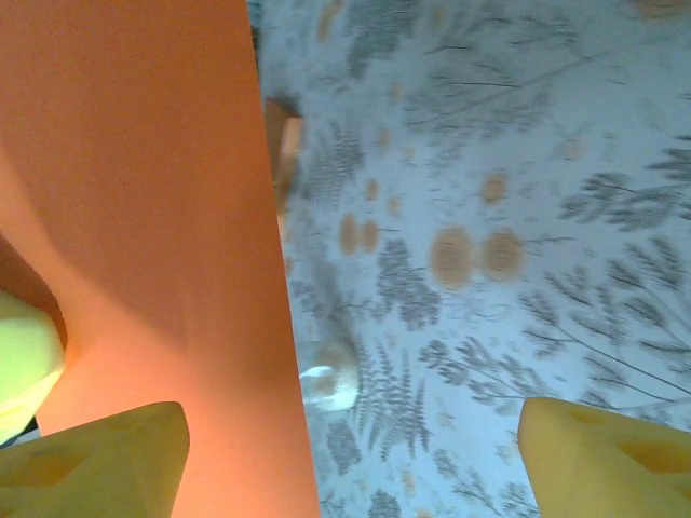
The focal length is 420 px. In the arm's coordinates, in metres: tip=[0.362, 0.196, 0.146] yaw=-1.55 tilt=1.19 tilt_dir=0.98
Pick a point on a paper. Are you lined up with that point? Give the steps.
Paper: pixel (140, 215)
Spot straight below the gripper: (683, 370)
Error right in the image ≈ -0.033 m
Error up in the image ≈ 0.050 m
Image right, in the arm's axes = (cos(yaw), sin(yaw)) = (cos(-1.55), sin(-1.55)) = (0.021, -1.000)
Image up, in the arm's axes = (-sin(yaw), cos(yaw)) = (1.000, 0.021)
Move = error right * image right + error up * image up = -0.033 * (0.021, -1.000) + 0.050 * (1.000, 0.021) = (0.049, 0.034) m
New position = tip + move = (0.362, 0.196) + (0.049, 0.034) = (0.411, 0.230) m
Distance to move = sqrt(0.049^2 + 0.034^2) = 0.060 m
Lined up (within 0.02 m)? 0.060 >= 0.02, so no
